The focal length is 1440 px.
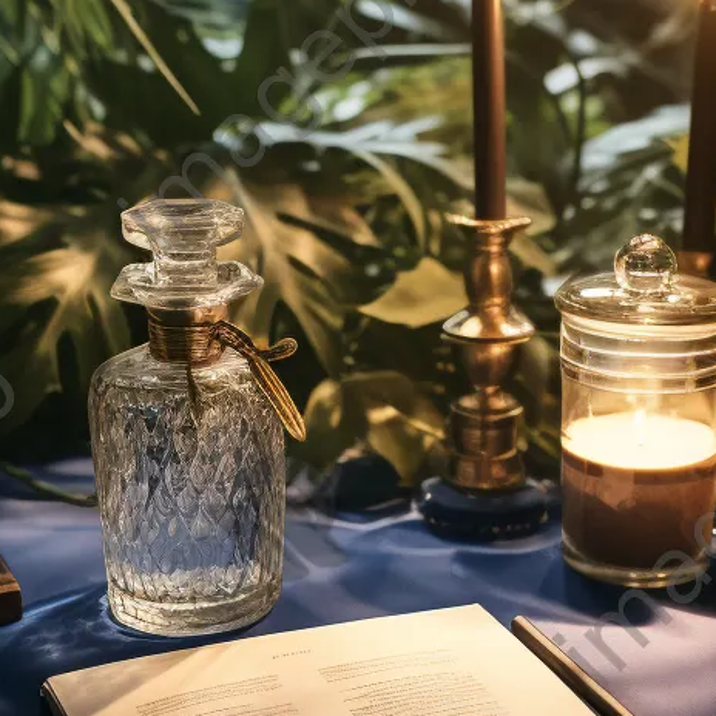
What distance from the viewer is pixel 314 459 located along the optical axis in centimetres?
105

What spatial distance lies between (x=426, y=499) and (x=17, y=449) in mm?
347

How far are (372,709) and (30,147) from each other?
2.16ft

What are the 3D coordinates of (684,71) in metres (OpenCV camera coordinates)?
(0.41, -0.36, 1.82)

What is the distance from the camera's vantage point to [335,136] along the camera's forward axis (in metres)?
1.24

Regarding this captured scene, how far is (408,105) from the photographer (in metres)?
1.37

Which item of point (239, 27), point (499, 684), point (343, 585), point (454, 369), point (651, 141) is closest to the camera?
point (499, 684)

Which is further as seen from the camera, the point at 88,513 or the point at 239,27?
the point at 239,27

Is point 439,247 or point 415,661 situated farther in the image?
point 439,247

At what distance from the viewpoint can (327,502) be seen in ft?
3.51

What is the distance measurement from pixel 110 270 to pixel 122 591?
0.30 metres

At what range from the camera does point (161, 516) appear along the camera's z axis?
87 centimetres

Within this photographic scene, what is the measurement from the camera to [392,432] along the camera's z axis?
1.07 meters

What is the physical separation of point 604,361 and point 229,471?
253 millimetres

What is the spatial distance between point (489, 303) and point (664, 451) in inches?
6.5

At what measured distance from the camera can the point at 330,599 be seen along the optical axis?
0.91 meters

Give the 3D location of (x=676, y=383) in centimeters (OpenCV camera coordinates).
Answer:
(21, 2, 92)

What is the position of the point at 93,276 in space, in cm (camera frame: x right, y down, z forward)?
(-19, -6, 108)

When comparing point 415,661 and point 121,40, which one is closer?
point 415,661

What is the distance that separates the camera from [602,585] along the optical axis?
92 centimetres

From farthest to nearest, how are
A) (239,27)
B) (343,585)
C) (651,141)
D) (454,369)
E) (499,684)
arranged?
(239,27) > (651,141) > (454,369) > (343,585) > (499,684)

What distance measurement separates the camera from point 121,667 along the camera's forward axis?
0.79 m

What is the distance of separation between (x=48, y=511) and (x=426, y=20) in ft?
2.36
